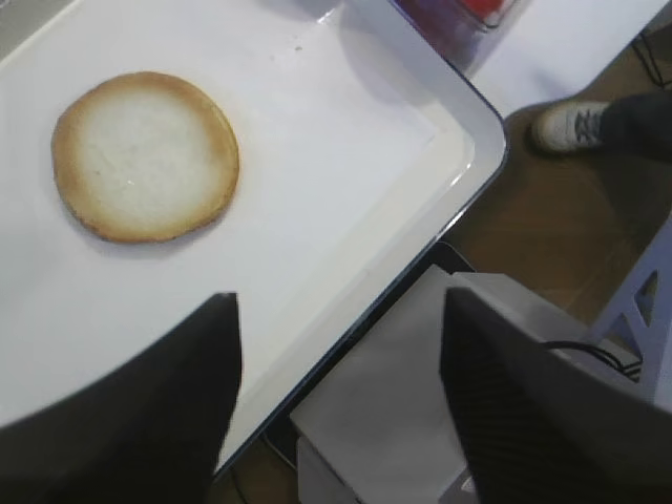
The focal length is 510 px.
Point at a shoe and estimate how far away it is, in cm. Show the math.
Location: (568, 128)
Edge pixels: (530, 127), (600, 127)
Span in the image = 600 - 530 = 70 px
Actual span: about 15.8 cm
Distance = focal length * actual span / span in the image = 510 * 15.8 / 70 = 115.1 cm
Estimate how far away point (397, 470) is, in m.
0.68
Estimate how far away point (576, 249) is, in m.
1.25
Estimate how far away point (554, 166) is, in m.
1.25
